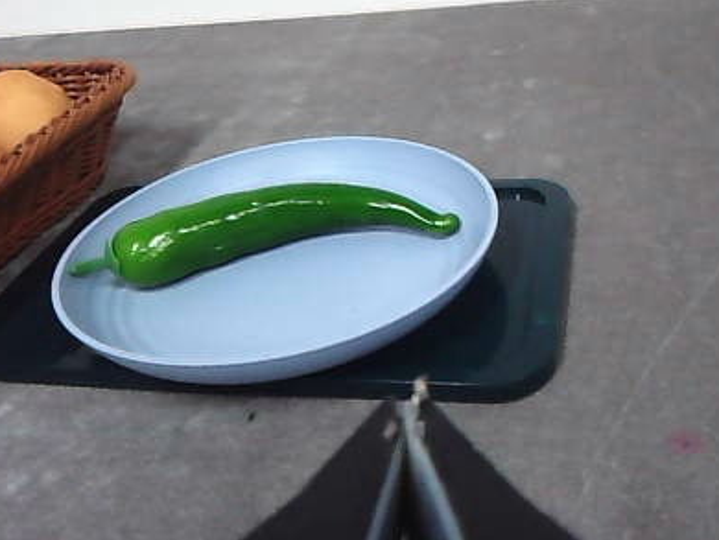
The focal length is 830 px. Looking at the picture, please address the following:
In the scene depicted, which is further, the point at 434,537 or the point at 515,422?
the point at 515,422

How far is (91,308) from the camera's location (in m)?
0.37

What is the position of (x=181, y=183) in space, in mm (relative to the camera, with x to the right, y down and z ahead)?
(-92, -45, 438)

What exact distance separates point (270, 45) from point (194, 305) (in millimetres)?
387

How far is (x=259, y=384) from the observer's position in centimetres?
33.5

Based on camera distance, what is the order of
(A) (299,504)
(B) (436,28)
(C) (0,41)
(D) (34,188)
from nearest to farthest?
1. (A) (299,504)
2. (D) (34,188)
3. (B) (436,28)
4. (C) (0,41)

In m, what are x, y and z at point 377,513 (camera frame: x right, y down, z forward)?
(0.002, 0.027, 0.094)

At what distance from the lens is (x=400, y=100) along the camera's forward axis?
1.844ft

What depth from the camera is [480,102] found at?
53.8 centimetres

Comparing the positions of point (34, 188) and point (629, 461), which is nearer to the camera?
point (629, 461)

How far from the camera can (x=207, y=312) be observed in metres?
0.38

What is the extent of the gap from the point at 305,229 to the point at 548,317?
13.2cm

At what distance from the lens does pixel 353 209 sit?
0.40 meters

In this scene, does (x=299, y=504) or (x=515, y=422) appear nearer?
(x=299, y=504)

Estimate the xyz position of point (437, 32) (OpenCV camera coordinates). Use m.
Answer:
(0.064, -0.193, 0.669)

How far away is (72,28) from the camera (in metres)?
0.81

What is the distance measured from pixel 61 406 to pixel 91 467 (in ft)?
0.14

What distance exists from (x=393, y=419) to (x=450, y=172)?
0.29m

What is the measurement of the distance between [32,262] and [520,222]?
249 millimetres

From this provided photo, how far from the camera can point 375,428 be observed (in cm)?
11.6

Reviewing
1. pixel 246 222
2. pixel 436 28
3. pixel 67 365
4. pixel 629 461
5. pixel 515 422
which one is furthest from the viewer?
pixel 436 28

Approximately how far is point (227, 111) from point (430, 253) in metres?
0.27

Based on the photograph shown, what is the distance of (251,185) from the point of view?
1.447 ft
